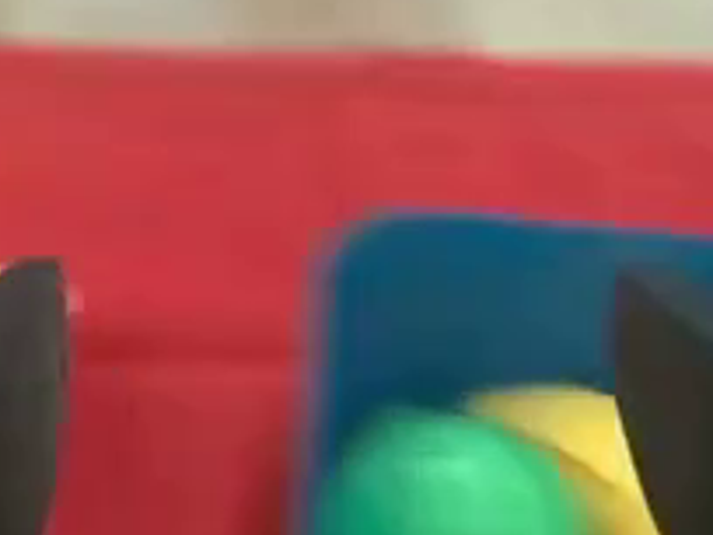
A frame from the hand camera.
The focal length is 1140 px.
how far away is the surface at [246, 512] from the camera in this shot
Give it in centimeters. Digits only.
24.6
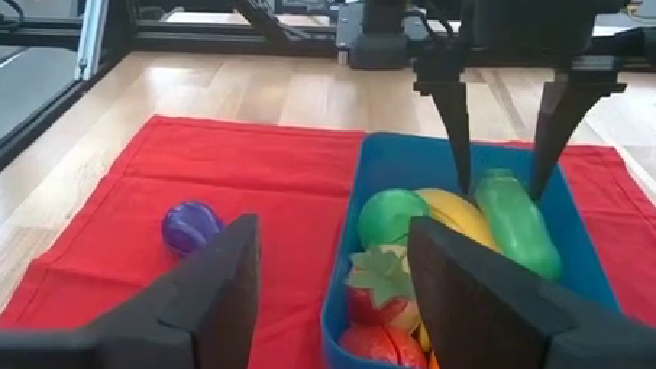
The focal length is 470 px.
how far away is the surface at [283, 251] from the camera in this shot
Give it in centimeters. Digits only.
32.8
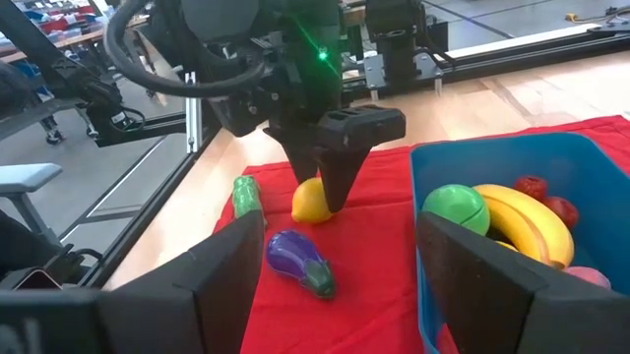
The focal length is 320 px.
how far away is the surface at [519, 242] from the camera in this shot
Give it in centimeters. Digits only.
22.1
